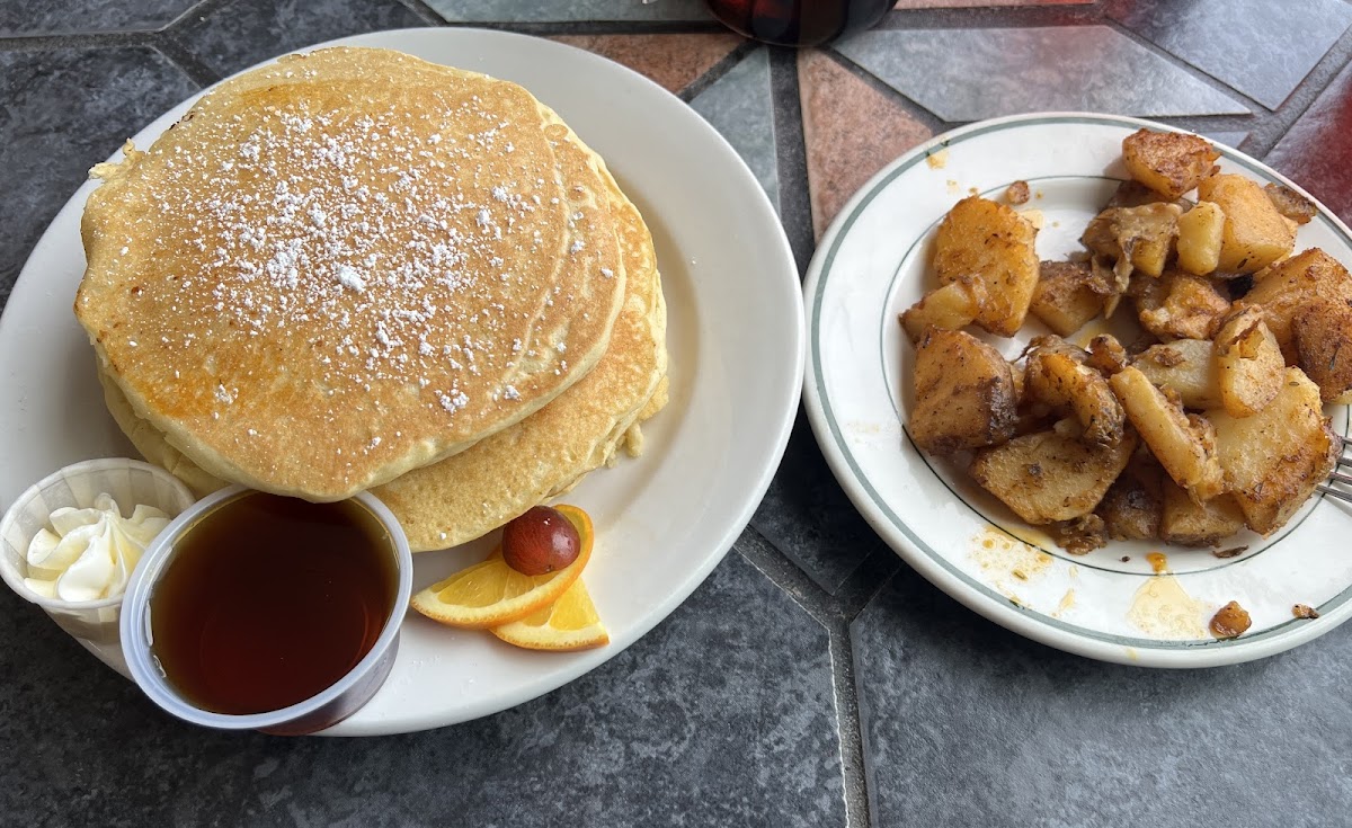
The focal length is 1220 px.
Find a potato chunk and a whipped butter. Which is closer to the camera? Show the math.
Potato chunk: at (1275, 453), depth ≈ 38.1 cm
Whipped butter: at (90, 550), depth ≈ 32.0 cm
Comparison: 32.0 < 38.1
Closer: whipped butter
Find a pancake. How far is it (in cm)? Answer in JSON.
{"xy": [530, 439], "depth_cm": 35.9}
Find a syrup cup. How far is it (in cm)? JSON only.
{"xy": [284, 715], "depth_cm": 30.7}
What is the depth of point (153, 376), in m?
0.338
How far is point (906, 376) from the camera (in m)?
0.416
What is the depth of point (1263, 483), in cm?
37.8
